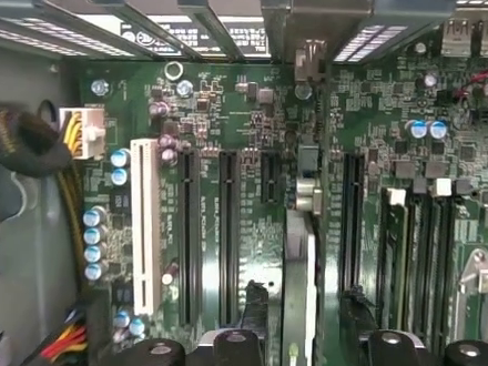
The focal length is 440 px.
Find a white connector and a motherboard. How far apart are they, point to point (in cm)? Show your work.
White connector: at (144, 150), depth ≈ 20.6 cm
Motherboard: at (467, 211), depth ≈ 22.1 cm
Offset in the image plane ≈ 16.2 cm
Depth offset = 22.1 - 20.6 = 1.5 cm
Straight-line distance = sqrt(offset in the image plane^2 + depth offset^2) = sqrt(16.2^2 + 1.5^2) = 16.3 cm
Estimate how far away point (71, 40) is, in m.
0.158
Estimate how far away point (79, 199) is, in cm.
21.6
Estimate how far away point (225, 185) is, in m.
0.219
